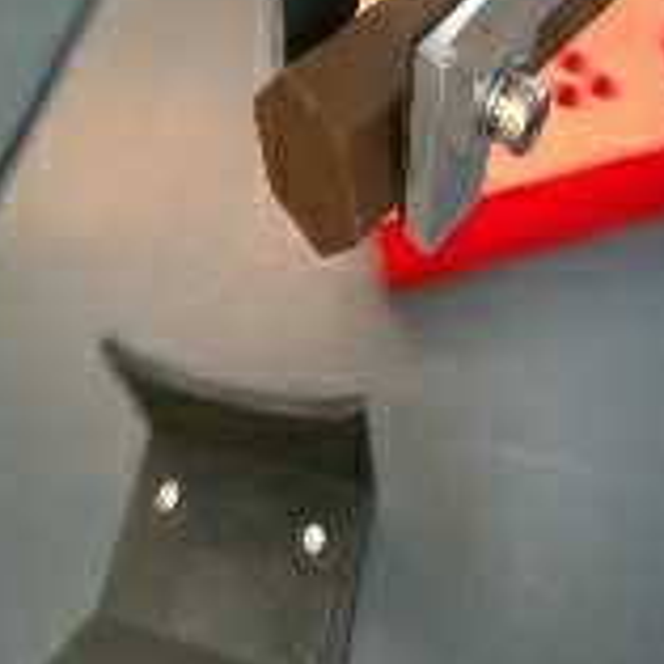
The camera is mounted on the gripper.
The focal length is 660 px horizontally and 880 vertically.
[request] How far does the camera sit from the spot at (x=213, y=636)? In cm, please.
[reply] 30.9
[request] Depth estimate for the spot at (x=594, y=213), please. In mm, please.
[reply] 360
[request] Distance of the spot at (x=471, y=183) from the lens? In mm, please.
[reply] 127
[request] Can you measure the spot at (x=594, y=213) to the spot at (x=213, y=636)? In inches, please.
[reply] 10.1
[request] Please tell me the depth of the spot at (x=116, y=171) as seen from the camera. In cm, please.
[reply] 43.3
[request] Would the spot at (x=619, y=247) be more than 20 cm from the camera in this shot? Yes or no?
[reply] Yes
